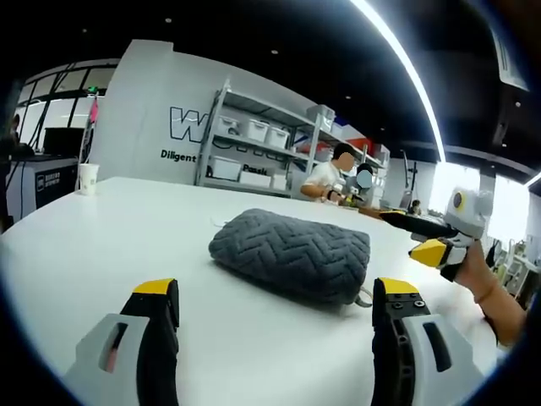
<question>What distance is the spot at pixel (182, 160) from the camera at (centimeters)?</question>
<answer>226</answer>
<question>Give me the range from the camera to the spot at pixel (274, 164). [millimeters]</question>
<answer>3074</answer>
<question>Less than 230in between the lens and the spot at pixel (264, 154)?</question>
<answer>yep</answer>
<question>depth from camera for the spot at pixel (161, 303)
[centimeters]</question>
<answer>7</answer>
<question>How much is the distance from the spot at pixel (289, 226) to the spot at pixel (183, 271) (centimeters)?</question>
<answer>15</answer>
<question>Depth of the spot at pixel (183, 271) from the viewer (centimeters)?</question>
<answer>19</answer>
